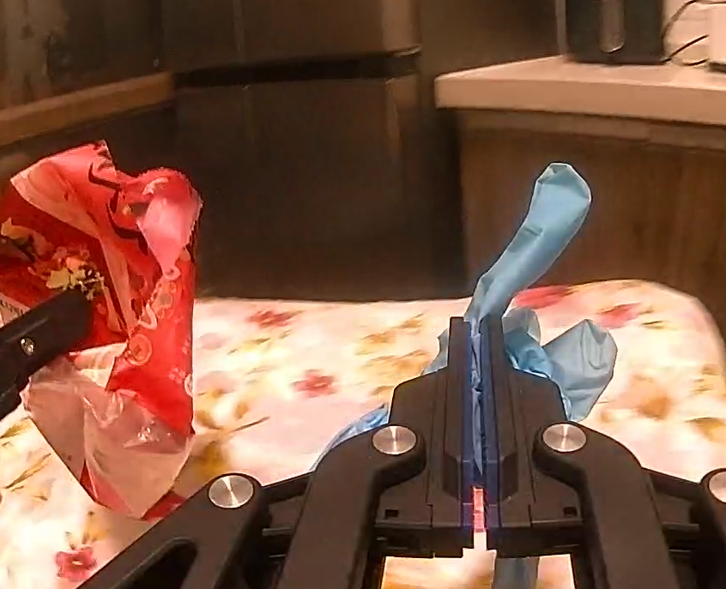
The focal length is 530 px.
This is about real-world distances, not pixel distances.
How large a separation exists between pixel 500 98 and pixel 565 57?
1.270 feet

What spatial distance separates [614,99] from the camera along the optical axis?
636 mm

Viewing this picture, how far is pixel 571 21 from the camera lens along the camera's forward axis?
2.931 ft

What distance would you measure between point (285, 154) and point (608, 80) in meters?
0.58

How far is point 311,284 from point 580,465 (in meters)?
1.00

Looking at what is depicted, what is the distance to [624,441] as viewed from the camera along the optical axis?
294mm

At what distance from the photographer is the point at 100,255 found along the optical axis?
0.587ft

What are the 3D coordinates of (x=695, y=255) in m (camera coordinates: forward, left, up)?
(0.663, -0.480, 0.043)

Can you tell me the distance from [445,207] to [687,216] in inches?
16.06

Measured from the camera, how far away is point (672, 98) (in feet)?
1.90

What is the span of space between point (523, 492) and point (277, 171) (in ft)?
3.17

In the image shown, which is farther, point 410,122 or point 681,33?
point 681,33

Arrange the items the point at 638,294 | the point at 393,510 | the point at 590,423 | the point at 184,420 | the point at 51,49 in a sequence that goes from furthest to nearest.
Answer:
1. the point at 51,49
2. the point at 638,294
3. the point at 590,423
4. the point at 184,420
5. the point at 393,510

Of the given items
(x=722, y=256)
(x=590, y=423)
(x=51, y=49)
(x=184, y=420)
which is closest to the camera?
(x=184, y=420)

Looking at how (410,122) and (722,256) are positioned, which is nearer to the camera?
(722,256)

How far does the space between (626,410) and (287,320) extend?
0.938ft

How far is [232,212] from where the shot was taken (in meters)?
1.16

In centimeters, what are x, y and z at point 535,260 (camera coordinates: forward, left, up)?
(12.6, -4.2, 0.8)

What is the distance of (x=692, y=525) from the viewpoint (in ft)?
0.21

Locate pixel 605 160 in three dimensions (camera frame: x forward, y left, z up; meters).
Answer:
(0.700, -0.352, 0.192)

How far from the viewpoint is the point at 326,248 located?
98.5 cm

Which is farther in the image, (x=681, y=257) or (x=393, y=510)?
(x=681, y=257)

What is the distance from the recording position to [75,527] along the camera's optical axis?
262 mm
